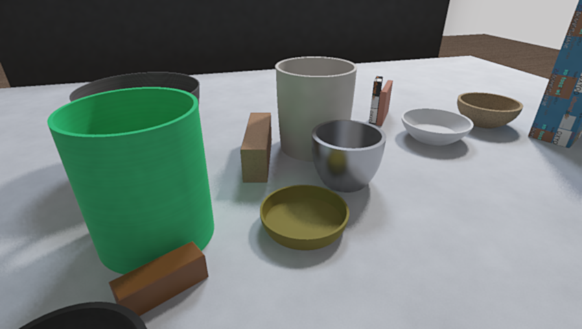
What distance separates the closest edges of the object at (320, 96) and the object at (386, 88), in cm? 4.0 cm
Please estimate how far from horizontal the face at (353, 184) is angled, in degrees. 68 deg
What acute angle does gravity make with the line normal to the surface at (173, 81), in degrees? 81 deg
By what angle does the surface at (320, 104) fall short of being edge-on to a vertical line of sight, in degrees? 2 deg
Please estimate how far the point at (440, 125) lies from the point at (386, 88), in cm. 9.0 cm
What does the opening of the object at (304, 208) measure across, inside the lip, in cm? 7.2 cm
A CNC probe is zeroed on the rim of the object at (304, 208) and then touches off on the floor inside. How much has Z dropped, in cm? 1.2 cm
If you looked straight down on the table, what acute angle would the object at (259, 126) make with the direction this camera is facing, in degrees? 0 deg
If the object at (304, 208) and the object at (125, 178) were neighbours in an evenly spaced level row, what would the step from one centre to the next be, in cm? 12.4 cm
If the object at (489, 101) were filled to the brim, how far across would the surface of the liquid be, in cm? 7.5 cm
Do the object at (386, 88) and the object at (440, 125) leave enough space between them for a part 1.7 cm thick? Yes
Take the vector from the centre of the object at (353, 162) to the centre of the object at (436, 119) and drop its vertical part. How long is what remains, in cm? 17.0 cm
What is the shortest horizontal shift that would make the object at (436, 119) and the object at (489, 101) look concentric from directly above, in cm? 10.1 cm
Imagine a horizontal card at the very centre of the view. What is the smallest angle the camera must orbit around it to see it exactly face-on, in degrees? 60 deg
